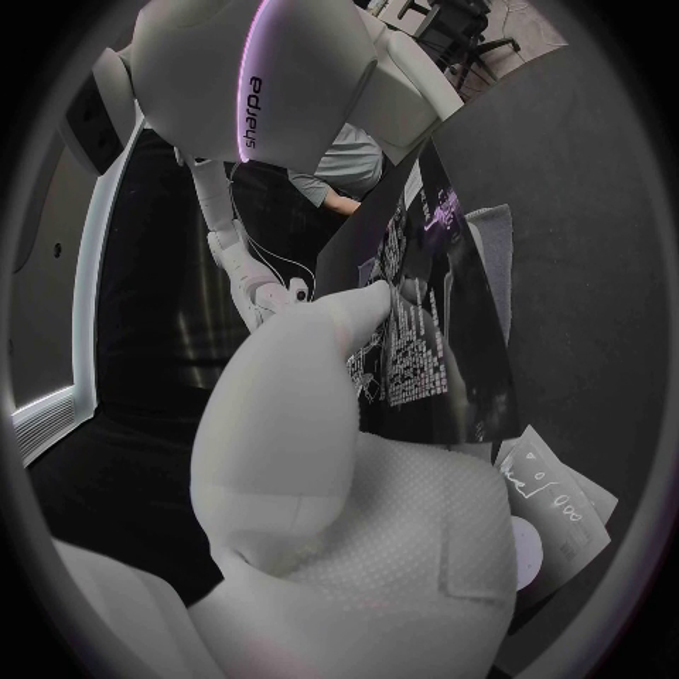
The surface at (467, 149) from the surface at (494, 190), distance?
7.8 cm
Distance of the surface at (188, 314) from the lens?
113.2 cm
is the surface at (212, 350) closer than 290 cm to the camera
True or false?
True
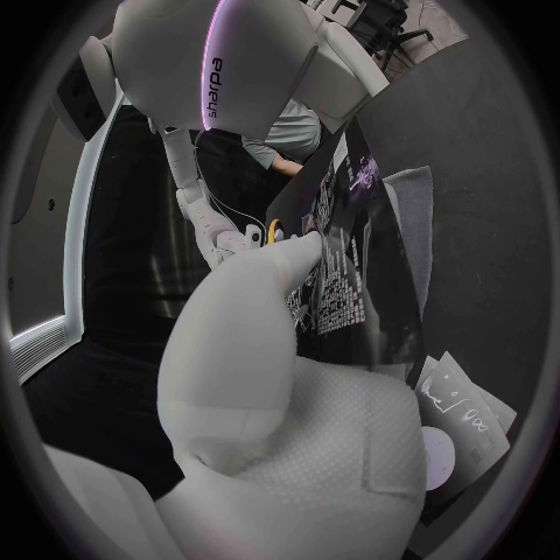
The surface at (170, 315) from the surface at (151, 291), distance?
25.8 cm
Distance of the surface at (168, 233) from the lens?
117.2 cm
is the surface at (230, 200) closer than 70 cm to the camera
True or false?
False
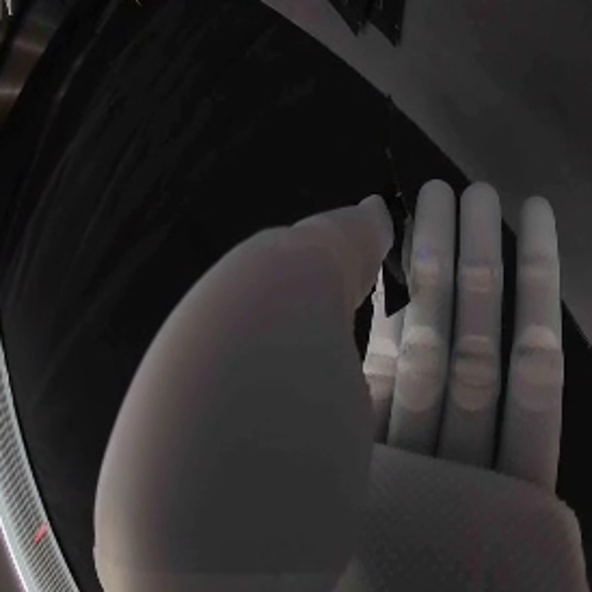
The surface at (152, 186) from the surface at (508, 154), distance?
91.9 cm
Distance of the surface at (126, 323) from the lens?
83.3 cm
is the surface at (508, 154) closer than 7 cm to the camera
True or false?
False
